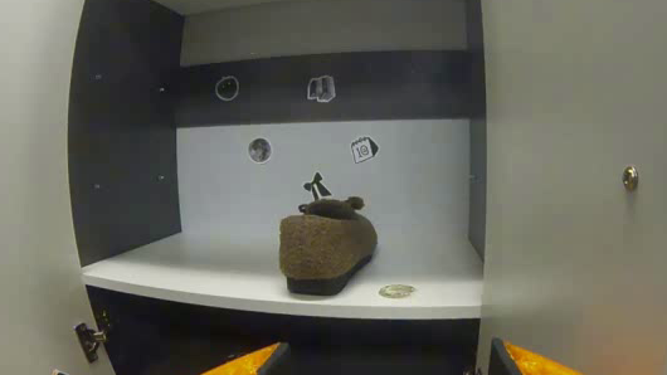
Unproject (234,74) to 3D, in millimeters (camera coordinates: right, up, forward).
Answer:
(-163, 202, 611)

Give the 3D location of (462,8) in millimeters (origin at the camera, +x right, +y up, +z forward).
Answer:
(186, 309, 530)

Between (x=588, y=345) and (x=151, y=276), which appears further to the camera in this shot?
(x=151, y=276)

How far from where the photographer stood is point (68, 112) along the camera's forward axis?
1.281 ft

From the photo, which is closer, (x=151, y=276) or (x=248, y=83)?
(x=151, y=276)

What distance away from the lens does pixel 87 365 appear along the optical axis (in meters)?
0.375

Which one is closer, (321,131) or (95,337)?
(95,337)

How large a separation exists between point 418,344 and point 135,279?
413 mm

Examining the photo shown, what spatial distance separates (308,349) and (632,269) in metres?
0.546

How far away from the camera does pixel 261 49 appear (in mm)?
598

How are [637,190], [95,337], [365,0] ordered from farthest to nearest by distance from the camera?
[365,0] > [95,337] > [637,190]

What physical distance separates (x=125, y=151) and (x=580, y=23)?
0.551 meters

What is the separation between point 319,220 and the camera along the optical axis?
1.253 ft

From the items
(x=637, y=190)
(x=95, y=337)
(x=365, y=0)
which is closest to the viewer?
(x=637, y=190)

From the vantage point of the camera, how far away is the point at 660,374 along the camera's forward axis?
0.070 metres

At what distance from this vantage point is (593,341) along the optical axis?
113mm

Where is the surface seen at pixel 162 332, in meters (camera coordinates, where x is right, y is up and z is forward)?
(-0.276, -0.255, 0.559)

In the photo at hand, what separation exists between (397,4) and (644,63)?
541 mm

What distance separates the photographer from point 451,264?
0.448 m

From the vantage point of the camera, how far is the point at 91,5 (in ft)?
1.265

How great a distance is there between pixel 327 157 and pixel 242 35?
26.7 cm

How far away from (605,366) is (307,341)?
1.759ft

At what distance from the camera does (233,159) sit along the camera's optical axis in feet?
2.068
